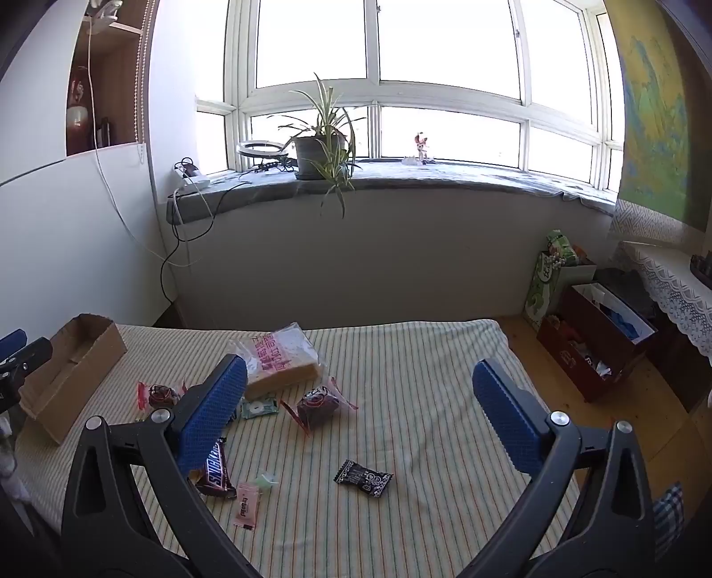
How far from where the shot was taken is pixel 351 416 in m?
0.29

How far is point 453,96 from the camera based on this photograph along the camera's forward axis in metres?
1.15

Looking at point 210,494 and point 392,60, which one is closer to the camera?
point 210,494

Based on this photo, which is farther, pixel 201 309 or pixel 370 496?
pixel 201 309

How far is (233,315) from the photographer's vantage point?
2.568ft

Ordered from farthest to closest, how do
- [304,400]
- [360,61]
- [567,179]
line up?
[567,179], [360,61], [304,400]

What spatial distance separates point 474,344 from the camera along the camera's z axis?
14.58 inches

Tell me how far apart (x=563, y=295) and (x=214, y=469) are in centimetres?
91.2

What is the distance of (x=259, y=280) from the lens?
2.411 ft

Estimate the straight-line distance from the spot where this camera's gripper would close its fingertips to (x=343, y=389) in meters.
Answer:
0.22

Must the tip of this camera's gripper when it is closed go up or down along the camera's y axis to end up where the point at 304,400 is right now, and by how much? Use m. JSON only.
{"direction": "down", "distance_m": 0.091}

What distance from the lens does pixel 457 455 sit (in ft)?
0.75

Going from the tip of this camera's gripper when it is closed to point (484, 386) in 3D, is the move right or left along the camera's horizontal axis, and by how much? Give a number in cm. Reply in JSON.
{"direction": "right", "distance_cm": 4.7}

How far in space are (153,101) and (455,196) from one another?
3.091ft

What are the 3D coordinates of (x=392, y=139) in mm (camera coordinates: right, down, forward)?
(188, -740, 1291)

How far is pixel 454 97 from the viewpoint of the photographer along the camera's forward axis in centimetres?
115.0

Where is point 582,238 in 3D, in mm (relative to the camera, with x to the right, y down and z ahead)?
(778, -147, 702)

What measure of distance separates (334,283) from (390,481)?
0.58 metres

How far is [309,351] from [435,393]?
16.9cm

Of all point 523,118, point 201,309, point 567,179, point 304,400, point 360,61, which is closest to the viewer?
point 304,400

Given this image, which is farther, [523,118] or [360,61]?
[523,118]

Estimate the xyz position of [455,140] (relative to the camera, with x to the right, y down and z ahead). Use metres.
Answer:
(0.531, -0.762, 1.278)

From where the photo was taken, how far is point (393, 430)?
0.27m

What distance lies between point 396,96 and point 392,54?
0.26m

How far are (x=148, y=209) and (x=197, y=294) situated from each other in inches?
12.18

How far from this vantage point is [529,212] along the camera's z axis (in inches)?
26.49

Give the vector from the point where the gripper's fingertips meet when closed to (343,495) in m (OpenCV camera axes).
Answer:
(-0.014, 0.164, 0.070)
